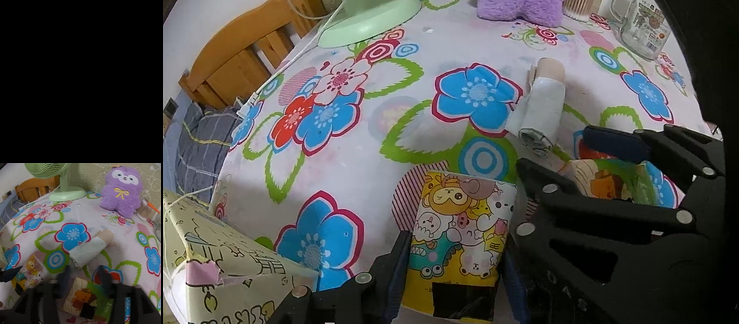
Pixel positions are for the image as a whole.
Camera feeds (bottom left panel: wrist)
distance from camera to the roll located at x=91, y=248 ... 12.5 centimetres
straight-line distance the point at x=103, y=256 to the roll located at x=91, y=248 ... 3.2 centimetres
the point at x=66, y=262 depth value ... 13.0 centimetres
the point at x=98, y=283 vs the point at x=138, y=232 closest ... the point at x=98, y=283
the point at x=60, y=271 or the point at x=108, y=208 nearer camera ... the point at x=60, y=271
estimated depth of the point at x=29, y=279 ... 8.7 centimetres
